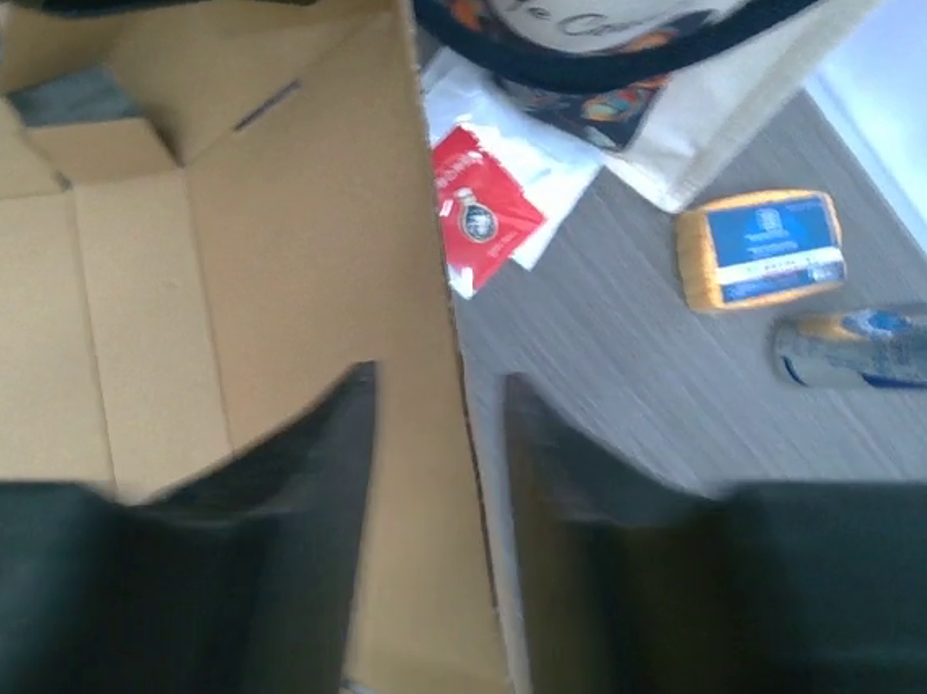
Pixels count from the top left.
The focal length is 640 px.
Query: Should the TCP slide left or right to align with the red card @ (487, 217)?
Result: Right
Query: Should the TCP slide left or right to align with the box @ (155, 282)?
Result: Left
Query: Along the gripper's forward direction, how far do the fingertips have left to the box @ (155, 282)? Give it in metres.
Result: 0.14 metres
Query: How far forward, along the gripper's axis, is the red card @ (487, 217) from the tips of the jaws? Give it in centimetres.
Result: 20 centimetres
